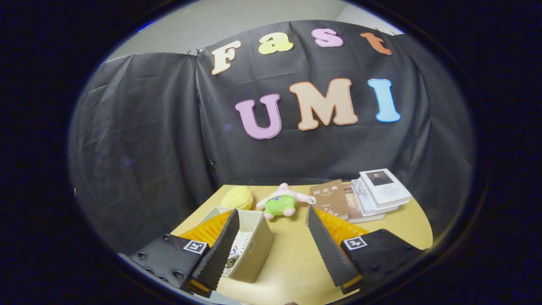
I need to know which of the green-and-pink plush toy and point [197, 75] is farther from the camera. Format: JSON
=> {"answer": "point [197, 75]"}
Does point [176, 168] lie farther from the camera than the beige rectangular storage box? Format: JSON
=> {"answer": true}
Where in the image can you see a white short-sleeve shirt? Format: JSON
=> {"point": null}
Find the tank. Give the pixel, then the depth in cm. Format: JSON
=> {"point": null, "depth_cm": null}
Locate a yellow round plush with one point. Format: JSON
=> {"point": [238, 198]}
